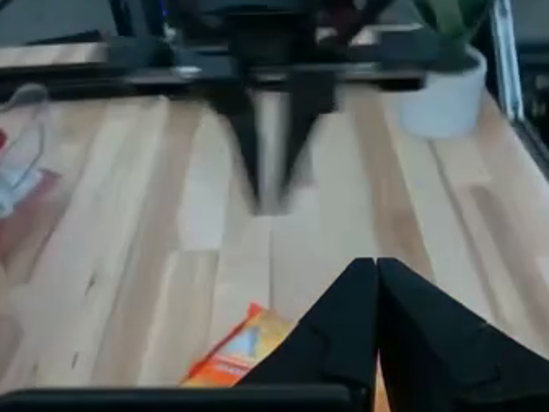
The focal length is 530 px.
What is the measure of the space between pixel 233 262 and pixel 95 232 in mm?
142

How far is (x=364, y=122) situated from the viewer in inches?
24.79

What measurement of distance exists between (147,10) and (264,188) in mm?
1992

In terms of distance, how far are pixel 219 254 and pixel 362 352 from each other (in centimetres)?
41.2

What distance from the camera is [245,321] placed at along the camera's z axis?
1.356 feet

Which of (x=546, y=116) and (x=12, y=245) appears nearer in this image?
(x=12, y=245)

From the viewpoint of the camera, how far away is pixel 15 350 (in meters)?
0.411

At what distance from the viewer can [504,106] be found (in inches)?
24.67

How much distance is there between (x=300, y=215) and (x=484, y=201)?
18.2 centimetres

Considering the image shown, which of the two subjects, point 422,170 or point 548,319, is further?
point 422,170

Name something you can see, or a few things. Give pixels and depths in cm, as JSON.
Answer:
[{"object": "packet", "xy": [246, 349], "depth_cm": 39.2}]

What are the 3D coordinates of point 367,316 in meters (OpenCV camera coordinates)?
(0.014, 0.016, 0.077)

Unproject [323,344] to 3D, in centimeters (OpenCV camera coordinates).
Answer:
(0.6, 1.8, 6.8)

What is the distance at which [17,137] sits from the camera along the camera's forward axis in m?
0.489

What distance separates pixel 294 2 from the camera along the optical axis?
9.38 inches

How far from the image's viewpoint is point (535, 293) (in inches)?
16.08

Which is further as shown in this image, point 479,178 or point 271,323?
point 479,178

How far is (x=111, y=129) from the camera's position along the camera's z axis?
65.6 centimetres
